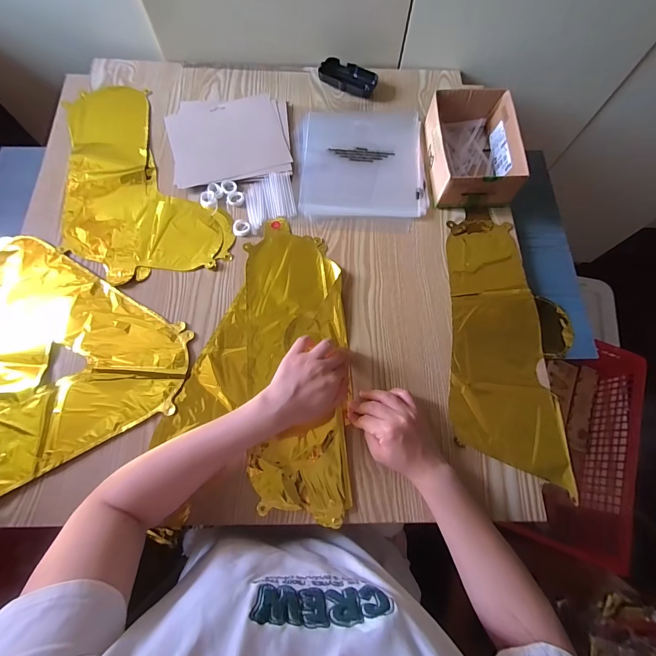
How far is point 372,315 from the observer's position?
504mm

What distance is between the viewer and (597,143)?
4.090 ft

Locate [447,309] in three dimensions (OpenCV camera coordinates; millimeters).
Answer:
(182, -29, 511)

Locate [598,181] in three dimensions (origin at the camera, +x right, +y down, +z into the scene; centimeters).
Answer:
(103.7, -56.4, 128.4)

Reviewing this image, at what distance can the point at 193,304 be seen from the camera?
0.51 metres

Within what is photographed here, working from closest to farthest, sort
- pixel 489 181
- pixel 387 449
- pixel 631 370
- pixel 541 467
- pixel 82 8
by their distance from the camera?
pixel 387 449
pixel 541 467
pixel 489 181
pixel 631 370
pixel 82 8

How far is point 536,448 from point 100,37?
1468 millimetres

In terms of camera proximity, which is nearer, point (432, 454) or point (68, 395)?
point (432, 454)

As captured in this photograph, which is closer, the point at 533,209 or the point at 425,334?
the point at 425,334

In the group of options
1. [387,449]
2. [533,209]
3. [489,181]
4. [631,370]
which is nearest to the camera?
[387,449]

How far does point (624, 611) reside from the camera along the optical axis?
693 mm

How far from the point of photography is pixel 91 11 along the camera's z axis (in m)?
0.93

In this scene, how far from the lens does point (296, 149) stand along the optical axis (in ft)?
1.94

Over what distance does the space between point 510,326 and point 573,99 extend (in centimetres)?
63.5

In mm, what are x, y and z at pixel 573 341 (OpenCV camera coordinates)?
(377, 20, 514)

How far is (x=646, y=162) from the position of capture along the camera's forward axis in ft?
3.76

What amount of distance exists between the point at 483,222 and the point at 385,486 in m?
0.44

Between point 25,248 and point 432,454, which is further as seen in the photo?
point 25,248

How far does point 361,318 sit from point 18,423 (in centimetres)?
48.7

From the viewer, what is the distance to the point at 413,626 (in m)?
0.27

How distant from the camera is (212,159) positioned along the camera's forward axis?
1.885 ft

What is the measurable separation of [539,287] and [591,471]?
1.832 ft

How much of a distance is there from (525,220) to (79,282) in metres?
0.73
